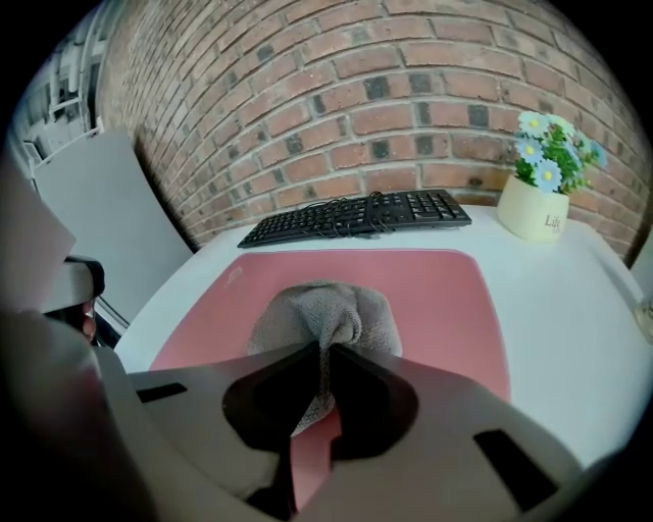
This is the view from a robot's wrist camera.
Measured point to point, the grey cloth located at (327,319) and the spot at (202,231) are 836 millimeters apart.
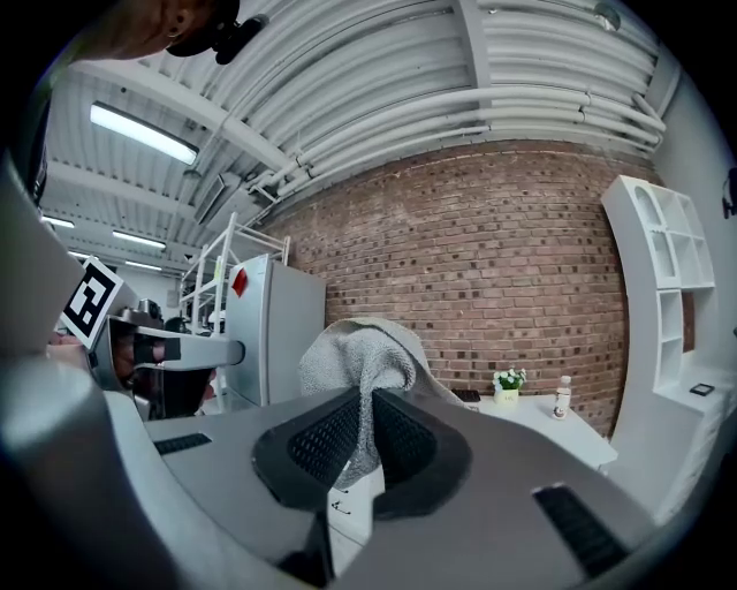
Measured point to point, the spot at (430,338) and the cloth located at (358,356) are 995 millimeters apart.
